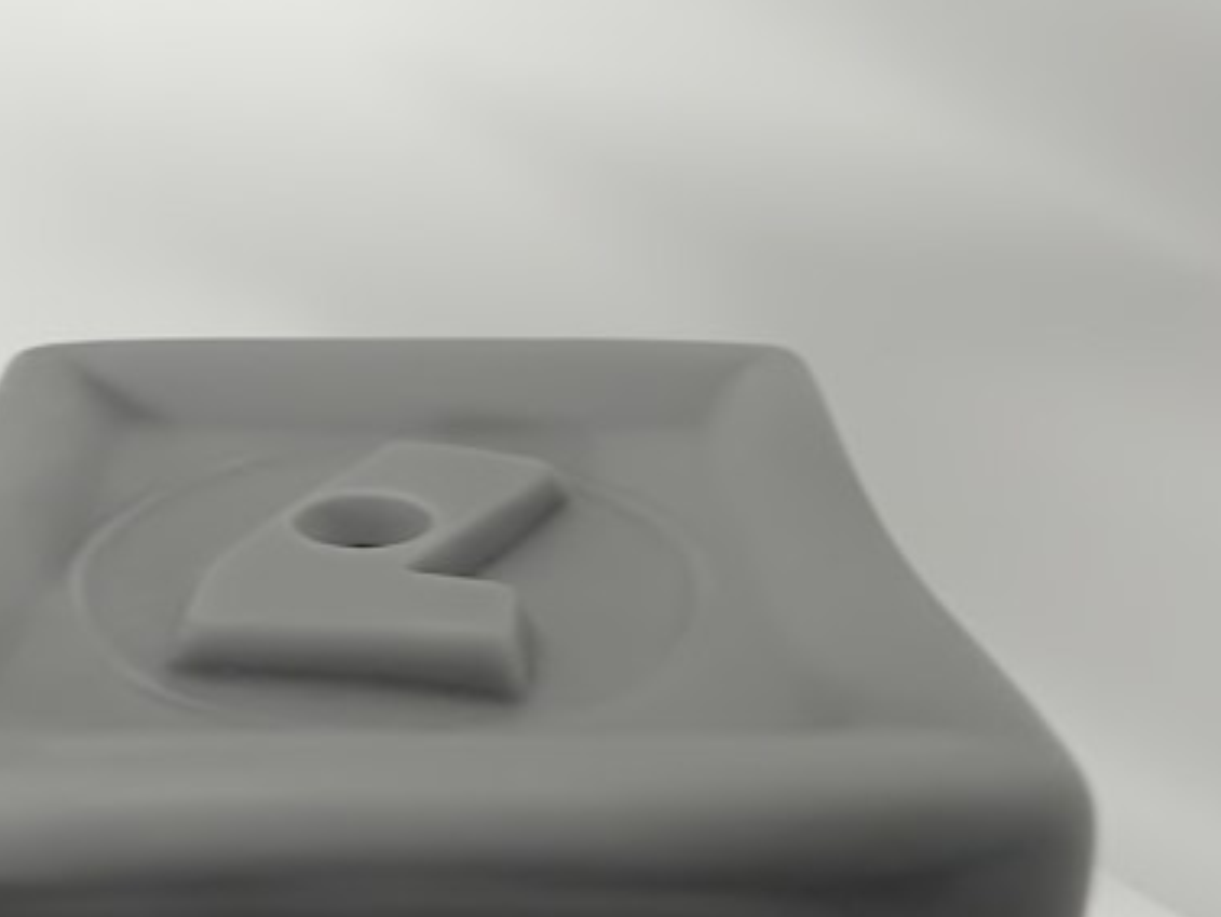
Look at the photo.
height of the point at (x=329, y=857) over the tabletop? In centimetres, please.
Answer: Measured up from the tabletop, the point at (x=329, y=857) is at 16.9 centimetres.
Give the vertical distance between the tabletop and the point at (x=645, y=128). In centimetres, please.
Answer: The point at (x=645, y=128) is 0.0 centimetres above the tabletop.
